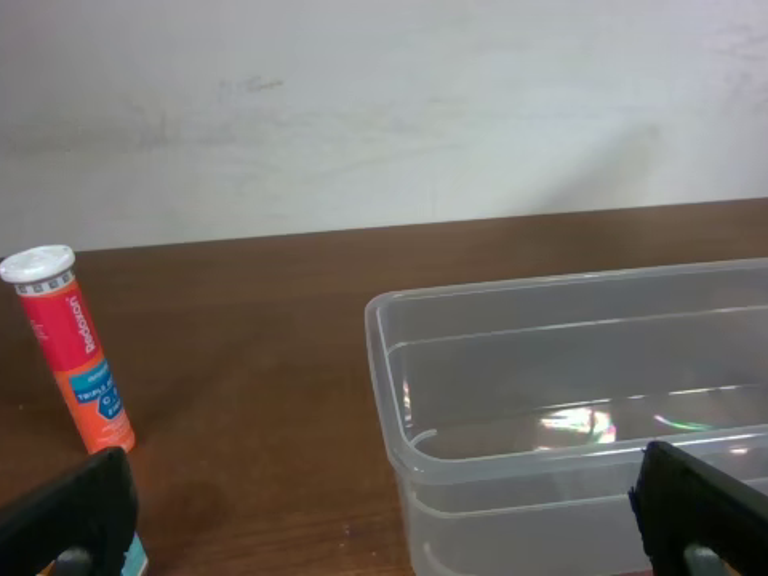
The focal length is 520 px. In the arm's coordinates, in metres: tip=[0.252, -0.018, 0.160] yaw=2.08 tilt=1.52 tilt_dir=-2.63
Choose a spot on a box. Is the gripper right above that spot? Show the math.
Box: at (711, 357)
Where the gripper would land: below the image
Error right in the image: about 0.223 m
Error up in the image: about 0.228 m
Image right, in the arm's axes = (cos(yaw), sin(yaw)) = (cos(2.08), sin(2.08)) = (-0.487, 0.873)
Image up, in the arm's axes = (-sin(yaw), cos(yaw)) = (-0.873, -0.487)
Move = error right * image right + error up * image up = 0.223 * (-0.487, 0.873) + 0.228 * (-0.873, -0.487) = (-0.308, 0.084) m
New position = tip + move = (0.252, -0.018) + (-0.308, 0.084) = (-0.056, 0.066) m
Length of the move = sqrt((-0.308)^2 + 0.084^2) = 0.319 m
Lined up (within 0.02 m)? 0.319 >= 0.02, so no
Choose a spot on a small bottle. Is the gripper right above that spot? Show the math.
Small bottle: at (34, 269)
Where the gripper would land: below the image
Error right in the image: about -0.178 m
Error up in the image: about 0.160 m
Image right, in the arm's axes = (cos(yaw), sin(yaw)) = (cos(2.08), sin(2.08)) = (-0.487, 0.873)
Image up, in the arm's axes = (-sin(yaw), cos(yaw)) = (-0.873, -0.487)
Move = error right * image right + error up * image up = -0.178 * (-0.487, 0.873) + 0.160 * (-0.873, -0.487) = (-0.053, -0.233) m
New position = tip + move = (0.252, -0.018) + (-0.053, -0.233) = (0.199, -0.251) m
Length of the move = sqrt((-0.053)^2 + (-0.233)^2) = 0.239 m
Lined up (within 0.02 m)? 0.239 >= 0.02, so no
